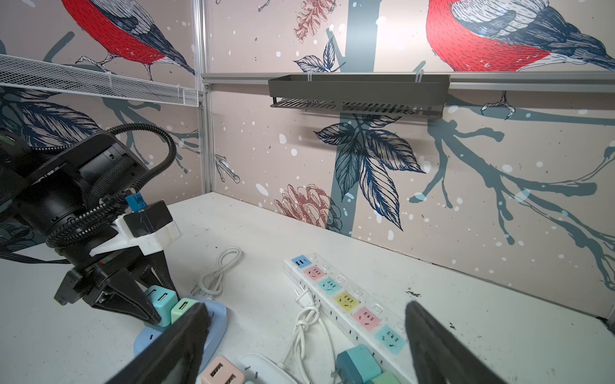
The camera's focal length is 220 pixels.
In a pixel editor, which arrow, left or right, would you hold to drag a marker placed on the teal plug @ x=161, y=296 over to the power strip @ x=370, y=324?
right
To reach the power strip @ x=370, y=324 starting at the teal plug @ x=161, y=296, which would be the wrong way to move in the image, left or right?
left
